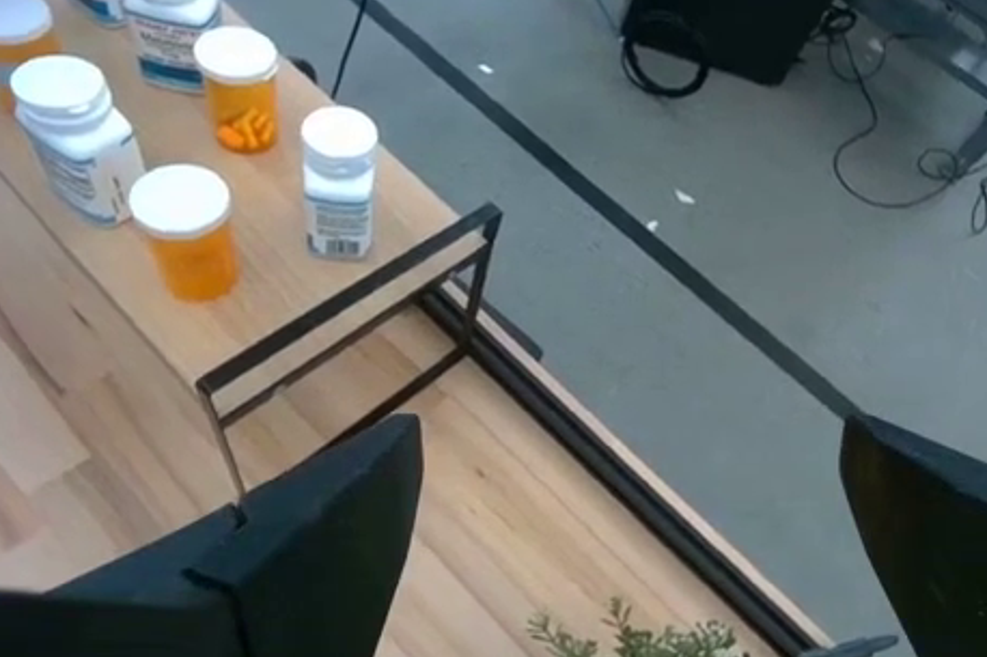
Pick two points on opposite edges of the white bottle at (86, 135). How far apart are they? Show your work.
True span ≈ 4.8 cm
Edge pixels: (39, 159), (124, 117)
Span in pixels = sqrt((124 - 39)^2 + (159 - 117)^2) = 95 px
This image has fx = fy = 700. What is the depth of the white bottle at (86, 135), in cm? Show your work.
Depth = focal length * true span / span in pixels = 700 * 4.8 / 95 = 35.4 cm
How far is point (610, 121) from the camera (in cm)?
215.6
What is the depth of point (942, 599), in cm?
8.2
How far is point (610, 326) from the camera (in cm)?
172.0
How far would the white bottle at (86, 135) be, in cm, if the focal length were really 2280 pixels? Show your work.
Depth = focal length * true span / span in pixels = 2280 * 4.8 / 95 = 115.2 cm
